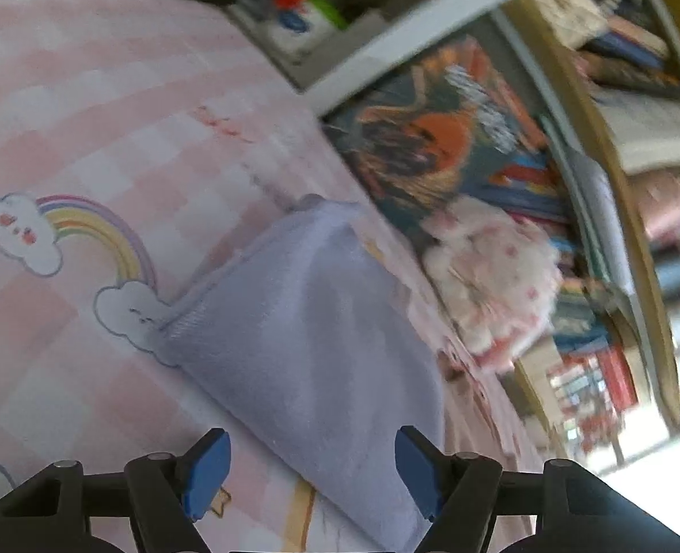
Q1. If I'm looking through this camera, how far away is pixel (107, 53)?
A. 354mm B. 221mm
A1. B.

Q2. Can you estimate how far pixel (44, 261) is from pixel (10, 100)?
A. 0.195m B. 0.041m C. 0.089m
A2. C.

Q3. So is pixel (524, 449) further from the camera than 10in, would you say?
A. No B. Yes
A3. B.

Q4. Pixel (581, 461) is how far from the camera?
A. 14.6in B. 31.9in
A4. B.

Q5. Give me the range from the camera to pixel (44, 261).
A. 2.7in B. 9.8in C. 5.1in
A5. C.

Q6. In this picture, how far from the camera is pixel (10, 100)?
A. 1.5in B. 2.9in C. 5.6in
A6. C.

